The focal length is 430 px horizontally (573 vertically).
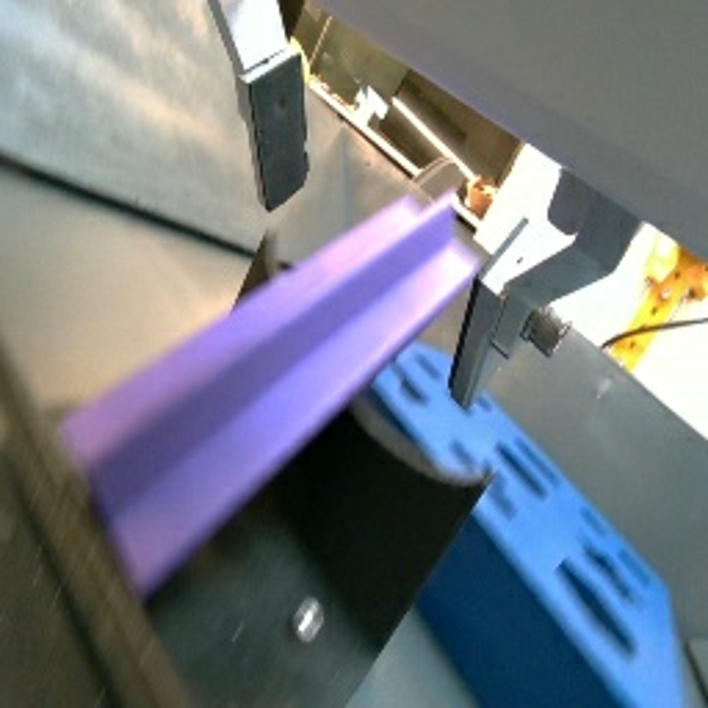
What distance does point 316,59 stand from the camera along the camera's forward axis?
358.5 centimetres

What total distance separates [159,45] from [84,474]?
0.353m

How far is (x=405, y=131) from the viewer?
3.651 metres

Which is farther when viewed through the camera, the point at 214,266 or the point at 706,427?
the point at 706,427

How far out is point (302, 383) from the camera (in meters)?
0.135

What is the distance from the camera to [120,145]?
0.315 m

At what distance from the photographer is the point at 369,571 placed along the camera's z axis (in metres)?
0.163

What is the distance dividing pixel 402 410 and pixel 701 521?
43.2cm

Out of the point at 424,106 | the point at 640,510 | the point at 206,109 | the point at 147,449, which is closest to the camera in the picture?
the point at 147,449

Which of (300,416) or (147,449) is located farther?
(300,416)

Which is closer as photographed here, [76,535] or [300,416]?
[76,535]

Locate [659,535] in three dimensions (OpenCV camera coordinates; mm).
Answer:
(343, 149, 467)

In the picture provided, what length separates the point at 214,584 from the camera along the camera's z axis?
13.9 centimetres

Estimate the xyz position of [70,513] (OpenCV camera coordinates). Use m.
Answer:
(-0.058, 0.025, 0.090)

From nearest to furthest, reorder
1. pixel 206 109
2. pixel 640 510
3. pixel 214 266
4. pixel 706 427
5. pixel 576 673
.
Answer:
1. pixel 576 673
2. pixel 214 266
3. pixel 206 109
4. pixel 640 510
5. pixel 706 427

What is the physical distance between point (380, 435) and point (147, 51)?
0.331 meters

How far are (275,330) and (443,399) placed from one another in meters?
0.198

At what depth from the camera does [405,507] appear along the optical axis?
15.6cm

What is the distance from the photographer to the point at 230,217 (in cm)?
41.5

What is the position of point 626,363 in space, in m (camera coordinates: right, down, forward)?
(0.357, 0.009, 0.546)

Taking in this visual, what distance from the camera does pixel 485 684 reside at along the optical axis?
0.187 metres

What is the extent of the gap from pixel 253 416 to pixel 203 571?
0.154ft
